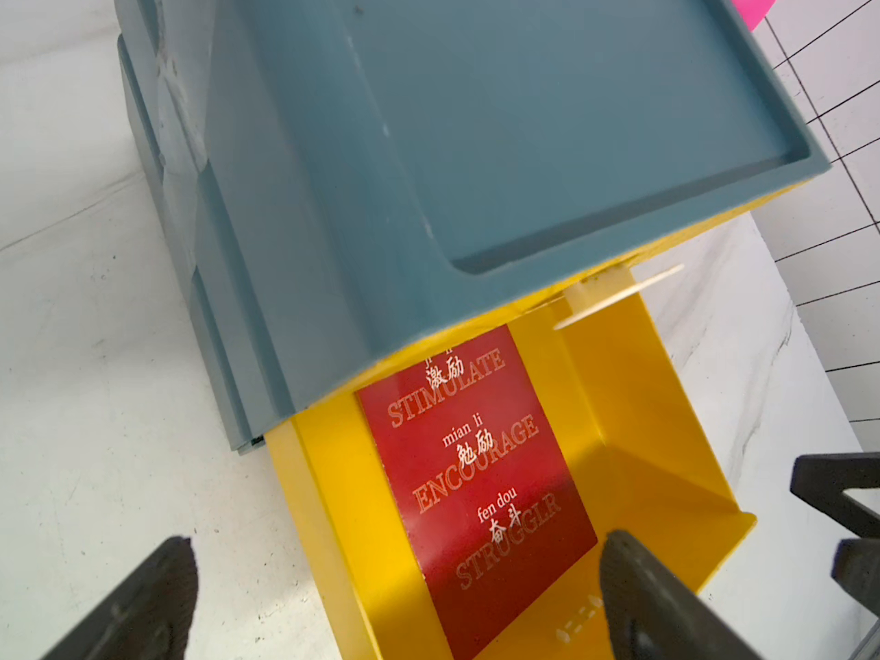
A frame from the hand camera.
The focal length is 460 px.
Given the gripper's current pointing direction, how far ahead of the fingertips is the red rectangular postcard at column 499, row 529?
A) 87 mm B) 257 mm C) 125 mm D) 179 mm
Answer: A) 87 mm
How far is the red rectangular postcard laterally from where the fingertips are?
A) right 54 mm B) left 54 mm
Answer: A) right 54 mm
